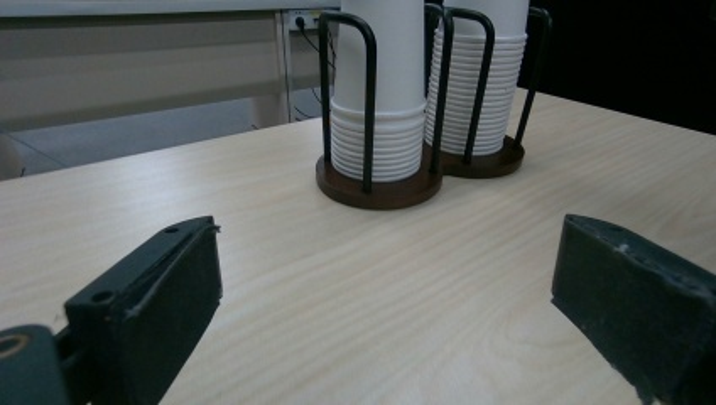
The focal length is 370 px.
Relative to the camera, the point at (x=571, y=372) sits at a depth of 6.3 in.
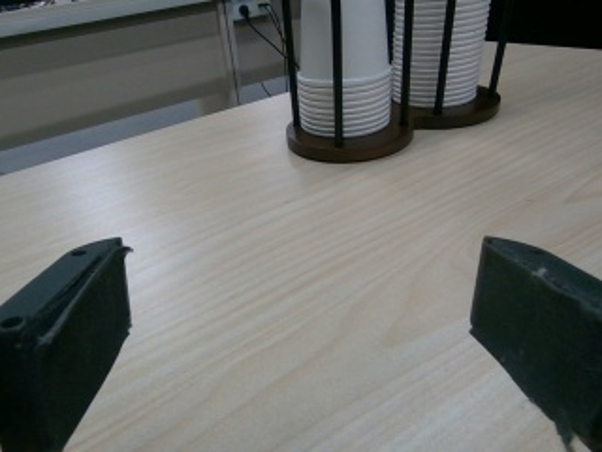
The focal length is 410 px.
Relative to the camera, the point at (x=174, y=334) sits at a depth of 7.1 in.
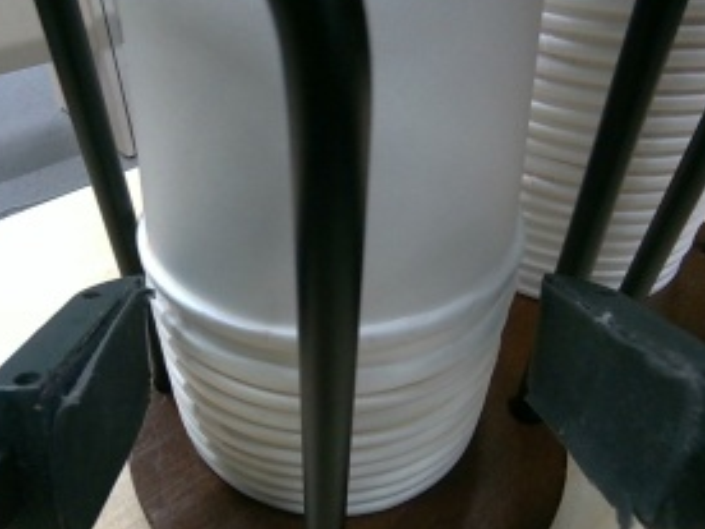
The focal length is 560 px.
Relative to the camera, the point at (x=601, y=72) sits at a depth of 4.9 in.
